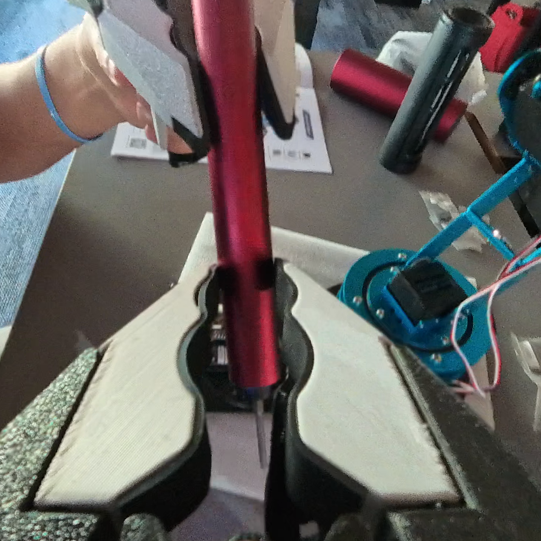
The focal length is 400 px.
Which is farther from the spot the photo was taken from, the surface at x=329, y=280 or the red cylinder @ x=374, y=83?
red cylinder @ x=374, y=83
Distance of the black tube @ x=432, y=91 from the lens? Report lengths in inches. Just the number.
19.8
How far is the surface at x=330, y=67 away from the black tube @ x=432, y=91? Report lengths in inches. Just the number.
11.7
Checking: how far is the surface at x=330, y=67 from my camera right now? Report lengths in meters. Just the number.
0.749
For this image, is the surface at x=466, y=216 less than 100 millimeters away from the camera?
no
